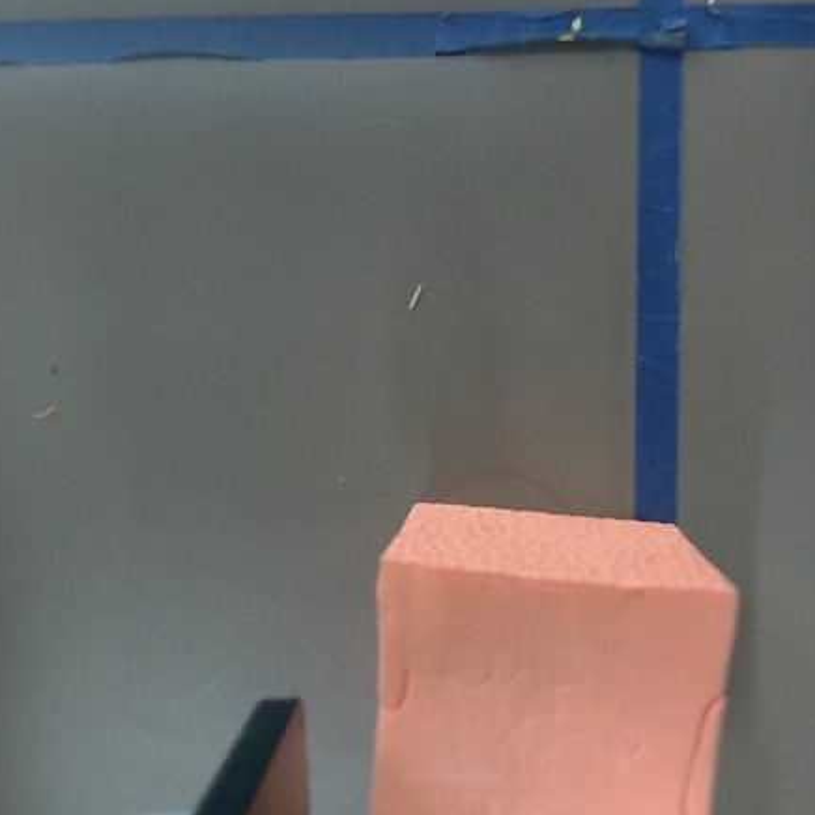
Seen from the gripper's frame, the fingertips reach the orange block @ (556, 647) by moving 0.002 metres left, 0.019 metres up and 0.016 metres back.
